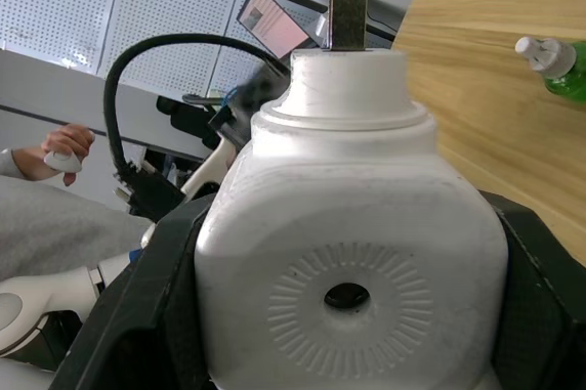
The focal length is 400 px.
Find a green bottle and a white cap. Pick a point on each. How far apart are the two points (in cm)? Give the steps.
Green bottle: at (579, 71), depth ≈ 30.2 cm
White cap: at (551, 57), depth ≈ 29.7 cm
Gap in the image plane ≈ 2.6 cm
Depth gap = 30.2 − 29.7 = 0.5 cm
Total distance = √(gap in the image plane² + depth gap²) = √(2.6² + 0.5²) = 2.6 cm
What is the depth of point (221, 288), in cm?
6.8
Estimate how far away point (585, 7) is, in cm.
34.1
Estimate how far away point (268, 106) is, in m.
0.08
